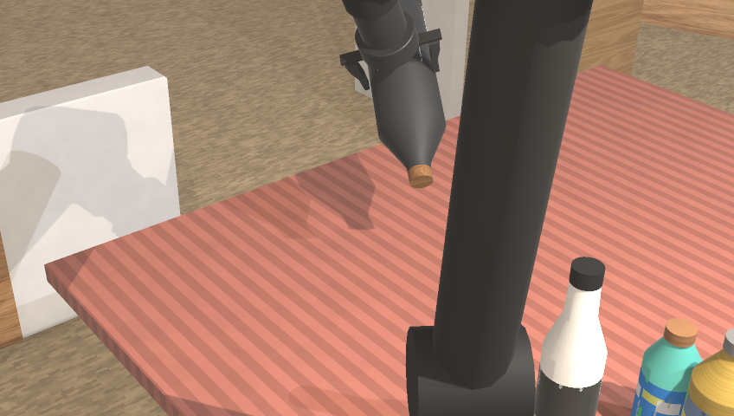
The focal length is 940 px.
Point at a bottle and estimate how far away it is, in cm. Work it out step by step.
Pixel: (410, 107)
Edge pixels: (400, 67), (423, 187)
Size in pixels = sqrt((423 - 400)^2 + (187 - 67)^2) = 122 px
True size: about 15.8 cm
Depth = focal length * true size / size in pixels = 940 * 15.8 / 122 = 121.7 cm
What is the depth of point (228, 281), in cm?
120.9
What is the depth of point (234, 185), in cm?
283.8
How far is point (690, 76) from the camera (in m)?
3.64
